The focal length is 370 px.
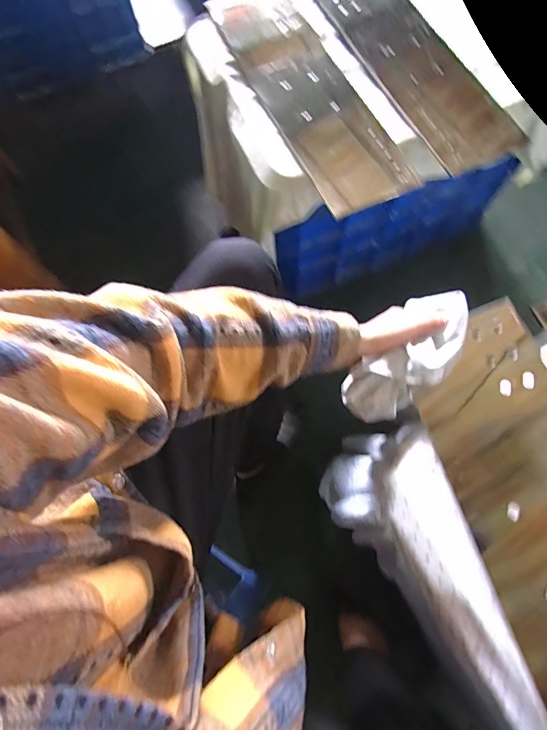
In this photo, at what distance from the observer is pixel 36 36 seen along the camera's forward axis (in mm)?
908

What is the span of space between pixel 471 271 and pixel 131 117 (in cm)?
108.9

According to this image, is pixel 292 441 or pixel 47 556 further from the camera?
pixel 292 441

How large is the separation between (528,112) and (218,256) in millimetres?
614

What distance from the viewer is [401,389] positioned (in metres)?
0.477

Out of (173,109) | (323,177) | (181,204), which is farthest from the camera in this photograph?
(181,204)

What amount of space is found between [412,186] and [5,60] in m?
1.031

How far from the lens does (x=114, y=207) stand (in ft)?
4.190

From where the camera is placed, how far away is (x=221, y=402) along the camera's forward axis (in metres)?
0.413

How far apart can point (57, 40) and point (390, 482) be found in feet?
4.102

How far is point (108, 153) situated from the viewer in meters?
1.184

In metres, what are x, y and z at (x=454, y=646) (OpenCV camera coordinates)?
(0.208, 0.323, 0.419)

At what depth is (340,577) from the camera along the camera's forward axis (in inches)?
27.87

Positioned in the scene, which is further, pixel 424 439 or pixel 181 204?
pixel 181 204

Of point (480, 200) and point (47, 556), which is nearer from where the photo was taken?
point (47, 556)

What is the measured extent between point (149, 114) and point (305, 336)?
41.99 inches

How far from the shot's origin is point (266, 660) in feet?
1.090

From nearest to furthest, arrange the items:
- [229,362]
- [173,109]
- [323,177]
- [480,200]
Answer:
[229,362]
[323,177]
[480,200]
[173,109]

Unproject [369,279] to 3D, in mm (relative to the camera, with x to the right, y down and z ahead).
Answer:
(252, -224, 969)

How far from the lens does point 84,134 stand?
3.833 ft

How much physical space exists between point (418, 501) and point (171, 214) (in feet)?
4.088

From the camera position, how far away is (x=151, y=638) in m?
0.251

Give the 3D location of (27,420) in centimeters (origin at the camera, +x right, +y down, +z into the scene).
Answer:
(-11.1, 2.5, 17.4)
